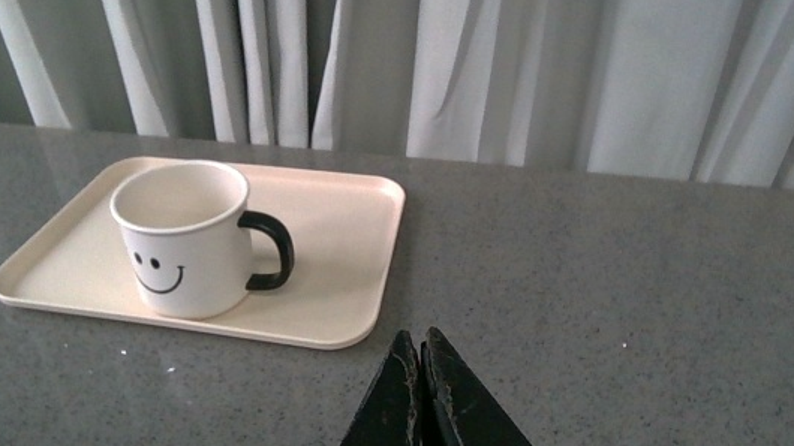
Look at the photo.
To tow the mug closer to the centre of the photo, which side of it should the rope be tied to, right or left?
right
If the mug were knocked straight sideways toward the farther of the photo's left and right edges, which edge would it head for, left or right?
right
